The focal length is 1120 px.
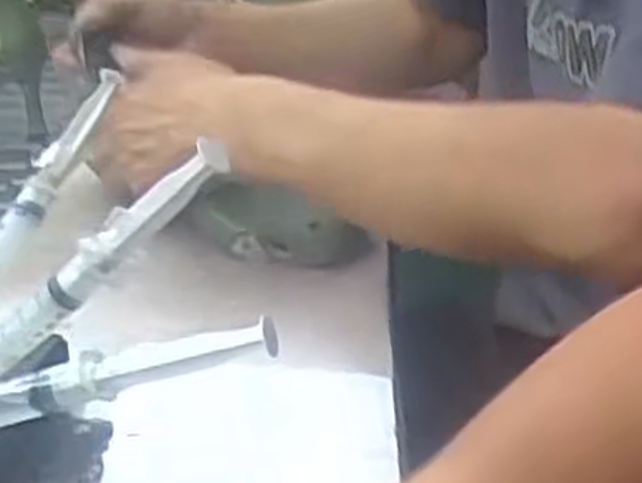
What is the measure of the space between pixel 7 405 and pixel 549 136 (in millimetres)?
276

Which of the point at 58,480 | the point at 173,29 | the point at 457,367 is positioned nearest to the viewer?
the point at 58,480

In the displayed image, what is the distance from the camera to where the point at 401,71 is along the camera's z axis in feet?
3.37

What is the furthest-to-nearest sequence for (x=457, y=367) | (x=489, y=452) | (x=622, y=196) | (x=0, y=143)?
(x=0, y=143), (x=457, y=367), (x=622, y=196), (x=489, y=452)

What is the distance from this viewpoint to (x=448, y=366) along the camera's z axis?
0.94m

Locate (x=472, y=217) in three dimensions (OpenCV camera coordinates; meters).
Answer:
(0.075, -0.012, 0.552)

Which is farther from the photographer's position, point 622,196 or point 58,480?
point 622,196

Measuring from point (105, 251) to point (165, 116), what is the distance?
0.26 m

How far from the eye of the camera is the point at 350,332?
0.62 meters

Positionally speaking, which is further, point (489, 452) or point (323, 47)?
point (323, 47)

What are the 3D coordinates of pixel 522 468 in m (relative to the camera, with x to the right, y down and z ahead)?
(0.052, 0.059, 0.286)

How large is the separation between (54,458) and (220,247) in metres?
0.25

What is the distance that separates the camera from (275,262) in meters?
0.69

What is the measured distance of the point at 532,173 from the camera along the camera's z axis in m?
0.53

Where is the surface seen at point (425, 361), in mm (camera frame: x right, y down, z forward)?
(89, 102, 938)

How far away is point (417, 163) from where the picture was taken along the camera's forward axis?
59.8 centimetres

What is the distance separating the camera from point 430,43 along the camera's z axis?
102.4 cm

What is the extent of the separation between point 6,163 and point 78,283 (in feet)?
2.35

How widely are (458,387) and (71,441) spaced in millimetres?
521

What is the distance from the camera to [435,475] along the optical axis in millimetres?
277

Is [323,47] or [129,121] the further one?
[323,47]

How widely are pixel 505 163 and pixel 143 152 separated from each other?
270mm

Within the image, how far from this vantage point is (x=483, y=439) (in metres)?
0.29
